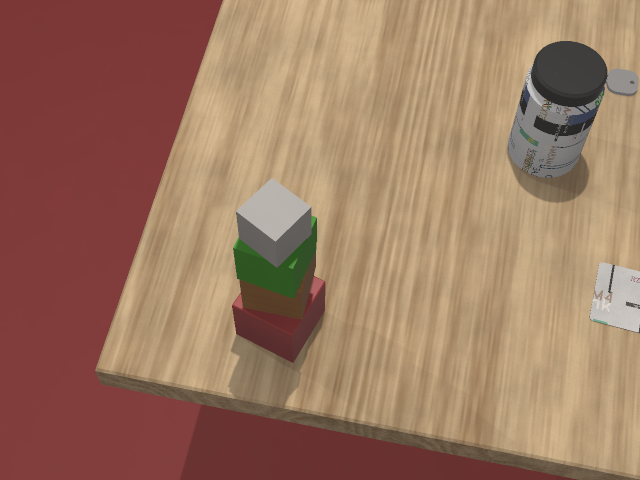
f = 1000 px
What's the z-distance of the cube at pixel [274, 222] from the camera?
About 62.2 centimetres

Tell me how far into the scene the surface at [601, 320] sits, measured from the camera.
About 77.7 centimetres

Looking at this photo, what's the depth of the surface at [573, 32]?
About 92.7 centimetres

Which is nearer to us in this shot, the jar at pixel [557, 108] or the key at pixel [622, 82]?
The jar

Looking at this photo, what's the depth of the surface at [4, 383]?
About 151.8 centimetres

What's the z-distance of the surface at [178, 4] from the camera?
About 191.1 centimetres

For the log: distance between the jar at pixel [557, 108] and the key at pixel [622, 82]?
About 16.1 centimetres

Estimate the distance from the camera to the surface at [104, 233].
About 165.3 centimetres

